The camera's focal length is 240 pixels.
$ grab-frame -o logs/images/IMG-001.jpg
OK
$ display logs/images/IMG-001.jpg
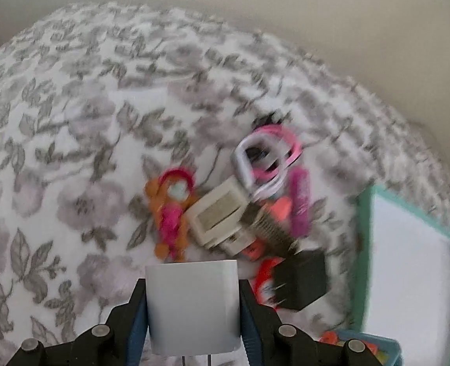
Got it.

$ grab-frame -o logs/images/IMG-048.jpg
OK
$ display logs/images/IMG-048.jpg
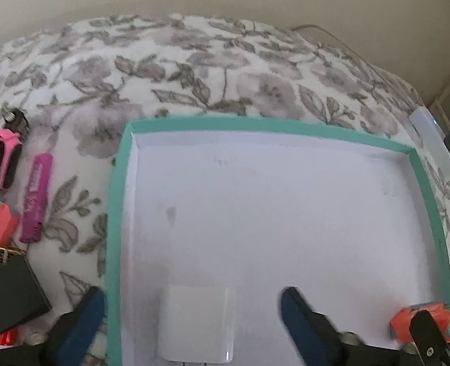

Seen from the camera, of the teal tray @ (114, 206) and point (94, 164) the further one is point (94, 164).
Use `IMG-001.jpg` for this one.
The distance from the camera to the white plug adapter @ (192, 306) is 9 centimetres.
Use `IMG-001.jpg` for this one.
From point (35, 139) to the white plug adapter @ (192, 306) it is 28 centimetres.
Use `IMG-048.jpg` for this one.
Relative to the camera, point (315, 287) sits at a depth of 15 centimetres.
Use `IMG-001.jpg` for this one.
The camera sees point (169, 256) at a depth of 19 centimetres.
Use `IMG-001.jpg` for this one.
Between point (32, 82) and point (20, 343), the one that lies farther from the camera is point (32, 82).
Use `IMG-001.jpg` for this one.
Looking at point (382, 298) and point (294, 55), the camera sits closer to point (382, 298).
